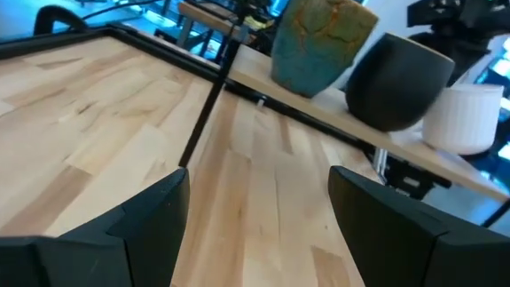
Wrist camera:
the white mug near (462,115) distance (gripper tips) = 381 mm
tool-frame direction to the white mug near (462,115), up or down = down
